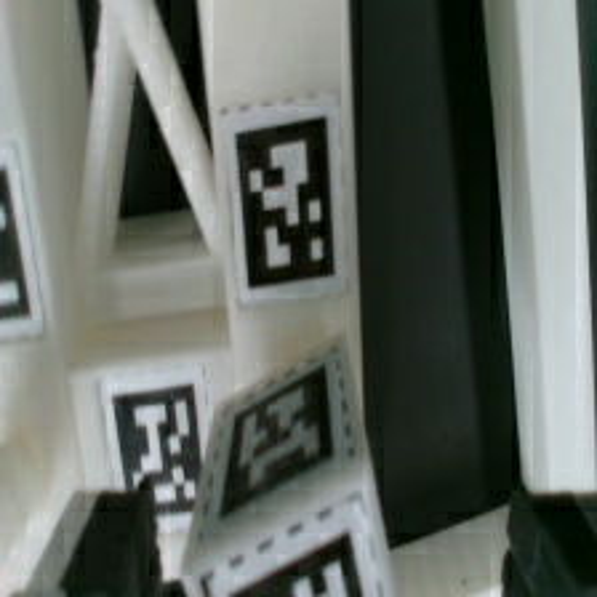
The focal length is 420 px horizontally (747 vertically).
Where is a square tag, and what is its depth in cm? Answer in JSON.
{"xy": [283, 177], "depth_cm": 9.5}
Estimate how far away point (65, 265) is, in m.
0.106
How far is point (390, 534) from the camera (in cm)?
22.3
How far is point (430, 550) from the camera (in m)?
0.215
